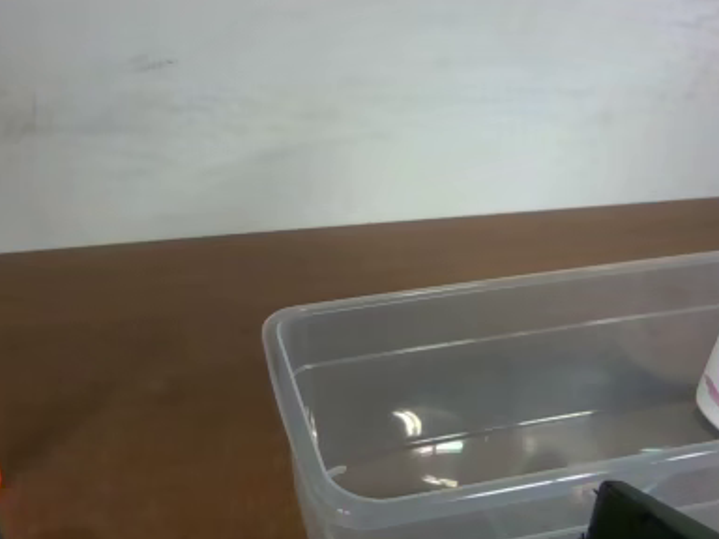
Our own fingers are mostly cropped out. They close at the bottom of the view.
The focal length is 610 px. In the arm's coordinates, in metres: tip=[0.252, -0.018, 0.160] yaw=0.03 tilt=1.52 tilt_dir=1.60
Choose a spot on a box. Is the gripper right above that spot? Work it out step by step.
Box: pixel (478, 395)
Spot straight below the gripper: below the picture
Error right in the picture ≈ 0.098 m
Error up in the picture ≈ 0.208 m
Picture right, in the arm's axes = (cos(yaw), sin(yaw)) = (cos(0.03), sin(0.03)) = (1.000, 0.030)
Picture up, in the arm's axes = (-sin(yaw), cos(yaw)) = (-0.030, 1.000)
Move = error right × picture right + error up × picture up = 0.098 × (1.000, 0.030) + 0.208 × (-0.030, 1.000) = (0.092, 0.211) m
Target = tip + move = (0.252, -0.018) + (0.092, 0.211) = (0.344, 0.193) m
Distance to move = √(0.092² + 0.211²) = 0.230 m
Lined up (within 0.02 m)? 0.230 ≥ 0.02, so no
